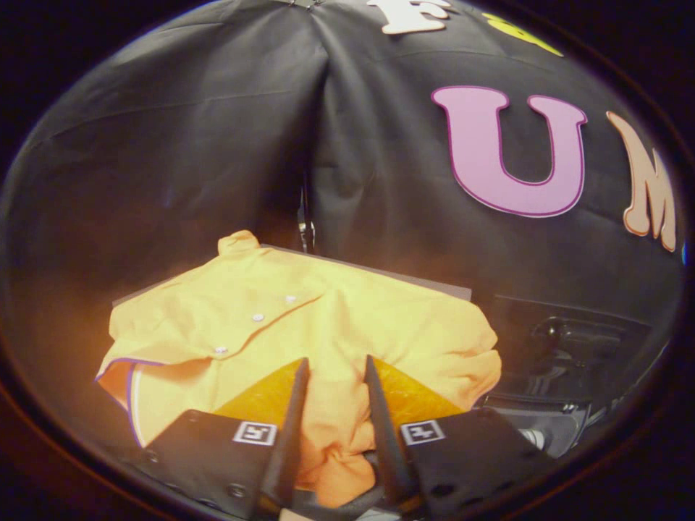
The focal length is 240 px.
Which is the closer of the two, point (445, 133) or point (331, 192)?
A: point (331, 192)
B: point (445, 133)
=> B
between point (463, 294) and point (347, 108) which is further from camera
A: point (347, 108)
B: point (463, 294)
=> A
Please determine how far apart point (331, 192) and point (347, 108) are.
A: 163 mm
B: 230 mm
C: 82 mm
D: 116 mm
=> B
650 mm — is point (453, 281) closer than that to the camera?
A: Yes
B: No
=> A
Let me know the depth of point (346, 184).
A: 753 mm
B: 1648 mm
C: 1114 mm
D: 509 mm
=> D
